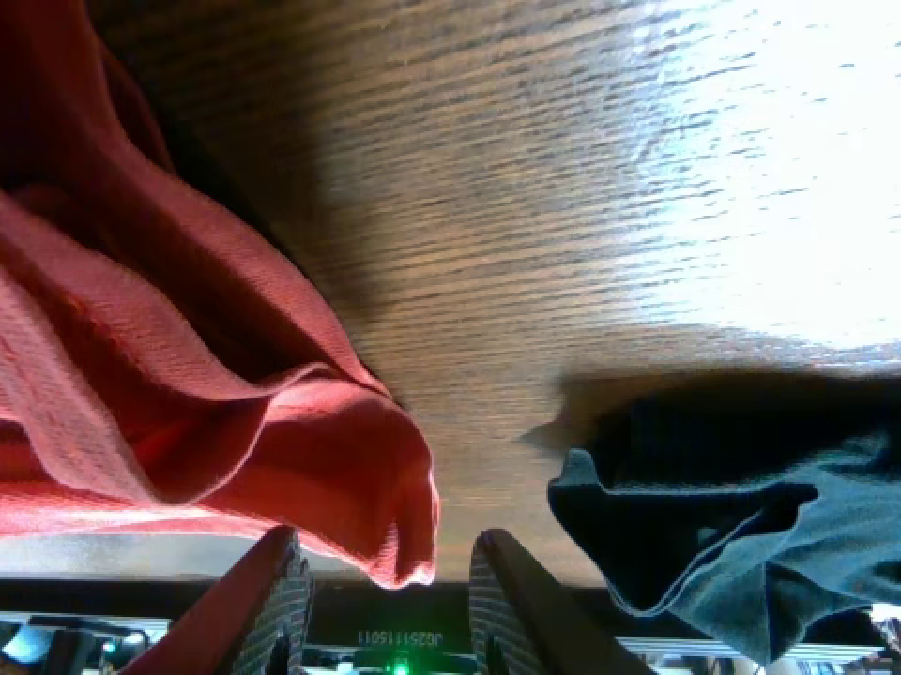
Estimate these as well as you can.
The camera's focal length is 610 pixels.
Q1. Is the strip of image to the left of the fabric at [79, 372] narrower than the strip to its right?
A1. yes

Q2. A hand reaching in from which edge of the photo is less likely to knock the garment at [772, 505], left or right?
A2. left

